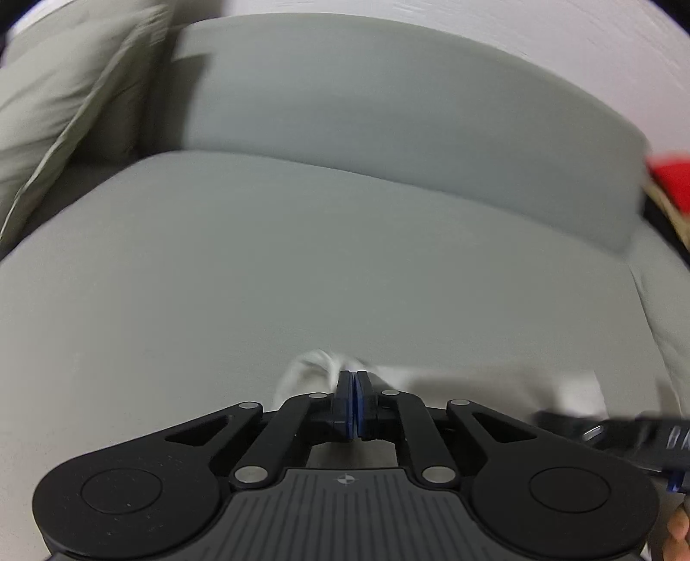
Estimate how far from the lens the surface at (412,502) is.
52 millimeters, roughly.
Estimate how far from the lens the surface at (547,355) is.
209 millimeters, roughly.
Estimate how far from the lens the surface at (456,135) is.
406 millimeters, roughly.
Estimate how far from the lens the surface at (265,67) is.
408 millimeters, roughly.
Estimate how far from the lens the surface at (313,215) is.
303 millimeters, roughly.
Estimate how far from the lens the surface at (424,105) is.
397 millimeters, roughly.
